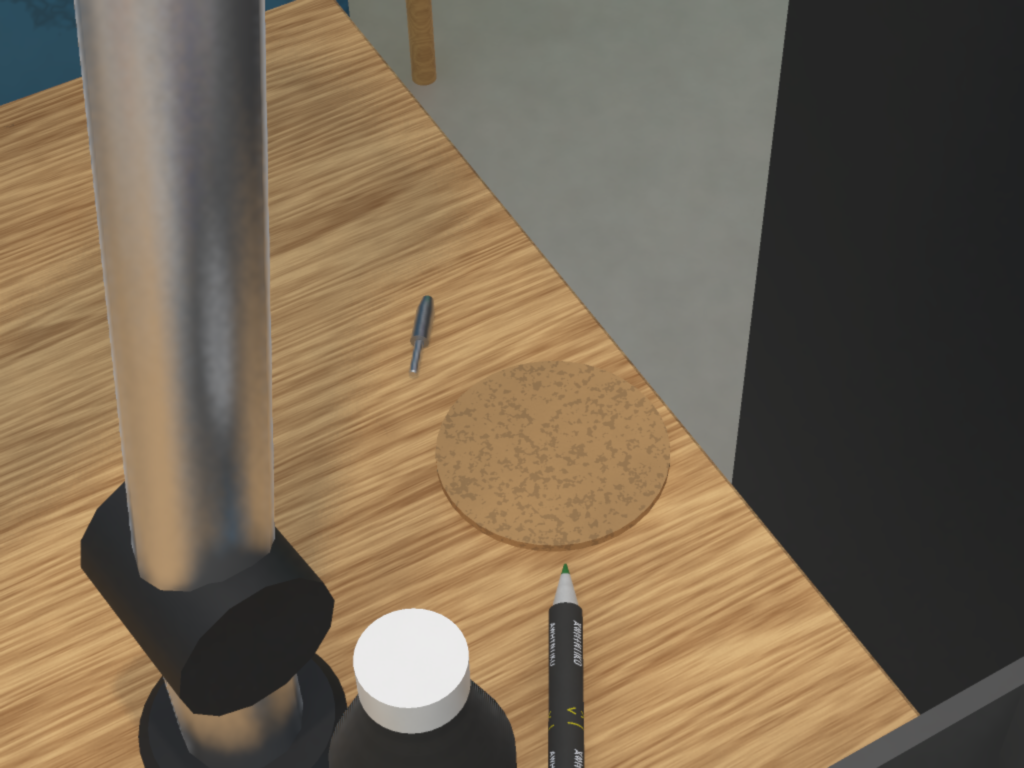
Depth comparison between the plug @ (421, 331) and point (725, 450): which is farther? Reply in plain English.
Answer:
Seen from the camera, of the plug @ (421, 331) and point (725, 450) the further one is point (725, 450).
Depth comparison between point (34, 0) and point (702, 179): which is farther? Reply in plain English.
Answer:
Depth comparison of point (34, 0) and point (702, 179): the farther is point (702, 179).
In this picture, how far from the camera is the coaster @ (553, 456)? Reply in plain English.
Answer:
The picture puts the coaster @ (553, 456) at a depth of 71.7 cm.
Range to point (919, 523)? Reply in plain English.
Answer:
From the viewpoint of this photo, point (919, 523) is 126.0 cm away.
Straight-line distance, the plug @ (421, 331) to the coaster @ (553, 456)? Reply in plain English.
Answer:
distance from the plug @ (421, 331) to the coaster @ (553, 456) is roughly 8.4 cm
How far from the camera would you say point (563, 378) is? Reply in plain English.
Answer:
The distance from the camera to point (563, 378) is 74.4 cm.
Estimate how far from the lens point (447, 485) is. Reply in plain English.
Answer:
From where the picture was taken, point (447, 485) is about 70.9 cm away.
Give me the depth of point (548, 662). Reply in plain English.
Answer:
The range from the camera to point (548, 662) is 65.3 cm.
